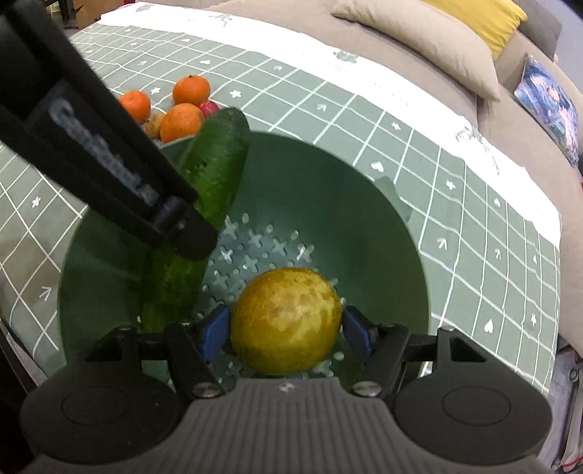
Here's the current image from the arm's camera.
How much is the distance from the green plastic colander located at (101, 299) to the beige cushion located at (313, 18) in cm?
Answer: 66.9
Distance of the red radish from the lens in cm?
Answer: 24.4
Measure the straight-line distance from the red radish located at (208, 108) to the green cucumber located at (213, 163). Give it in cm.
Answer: 16.0
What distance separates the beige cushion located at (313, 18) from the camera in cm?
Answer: 46.5
